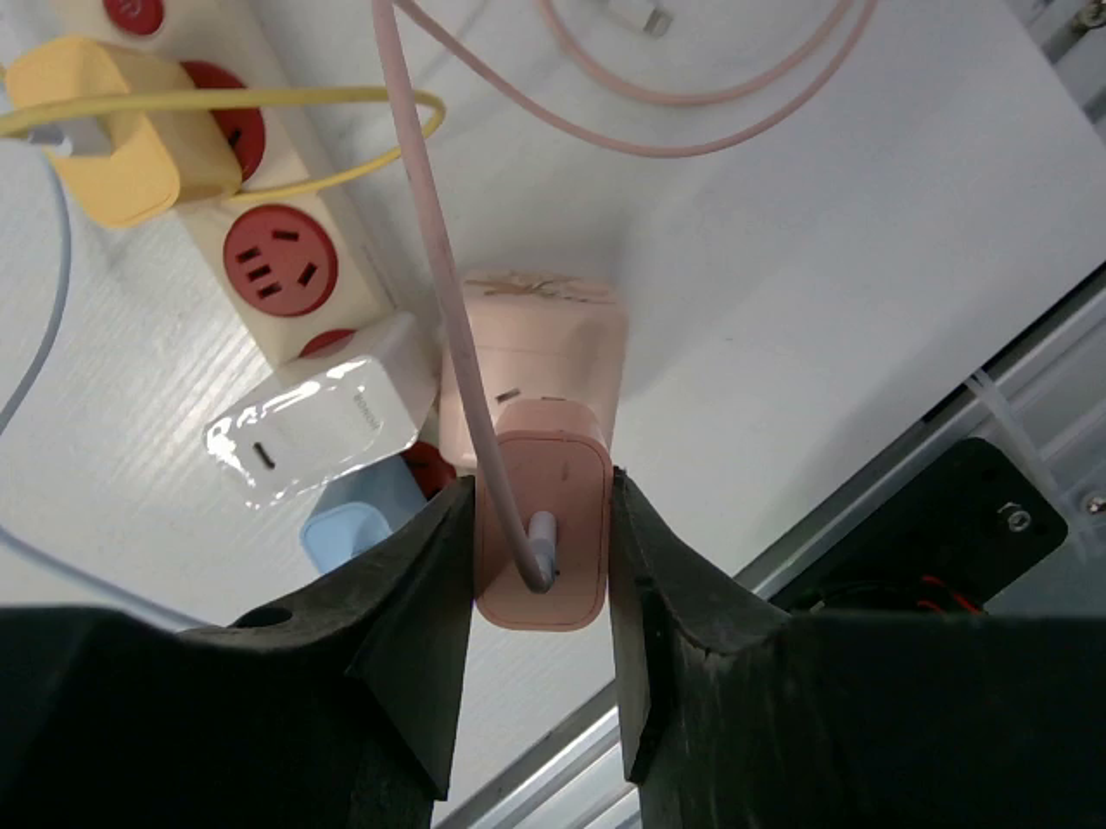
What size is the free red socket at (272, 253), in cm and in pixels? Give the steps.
Actual size: about 3.6 cm
Edge pixels: (238, 219), (322, 303)
Apparent size = sqrt((322 - 238)^2 + (303 - 219)^2) = 119 px
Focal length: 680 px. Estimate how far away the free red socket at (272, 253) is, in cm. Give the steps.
Depth = focal length * actual size / apparent size = 680 * 3.6 / 119 = 20.6 cm
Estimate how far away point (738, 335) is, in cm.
27.0
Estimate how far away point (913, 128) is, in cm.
24.5
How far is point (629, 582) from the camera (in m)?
0.10
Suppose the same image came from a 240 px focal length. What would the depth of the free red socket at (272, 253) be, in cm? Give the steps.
Depth = focal length * actual size / apparent size = 240 * 3.6 / 119 = 7.3 cm
